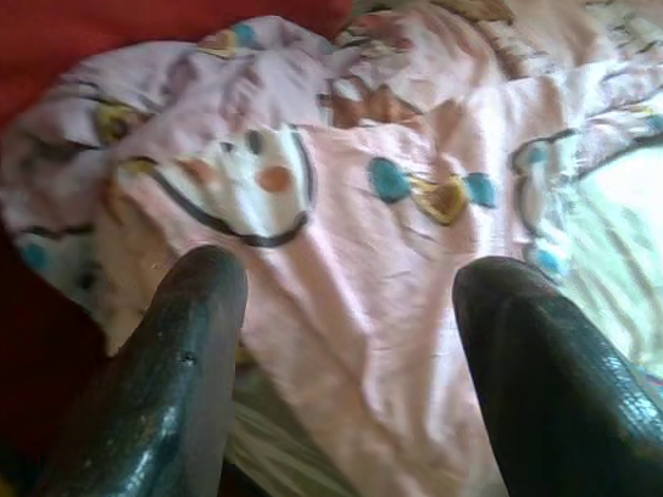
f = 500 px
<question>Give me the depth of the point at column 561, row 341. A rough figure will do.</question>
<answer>7 centimeters</answer>
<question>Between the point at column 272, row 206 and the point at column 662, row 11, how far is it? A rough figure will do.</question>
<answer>109 centimeters</answer>
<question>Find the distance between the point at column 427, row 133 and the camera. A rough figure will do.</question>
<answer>59 centimeters</answer>
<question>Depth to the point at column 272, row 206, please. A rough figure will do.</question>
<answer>43 centimeters</answer>
